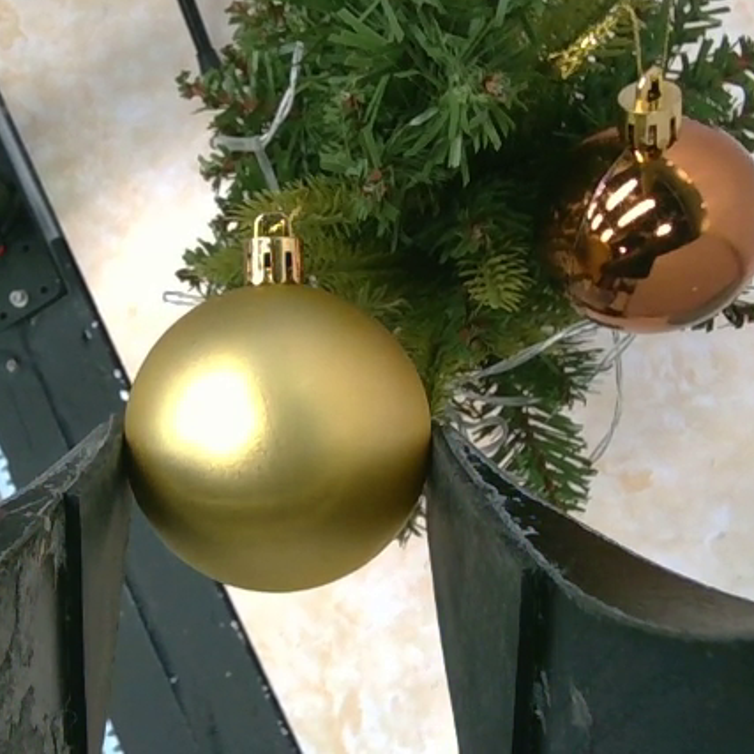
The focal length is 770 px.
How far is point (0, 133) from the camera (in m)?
0.639
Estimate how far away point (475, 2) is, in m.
0.147
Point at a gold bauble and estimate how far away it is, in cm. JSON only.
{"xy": [279, 419], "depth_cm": 12.6}
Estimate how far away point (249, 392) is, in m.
0.127
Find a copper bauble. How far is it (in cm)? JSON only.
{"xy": [654, 225], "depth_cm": 14.7}
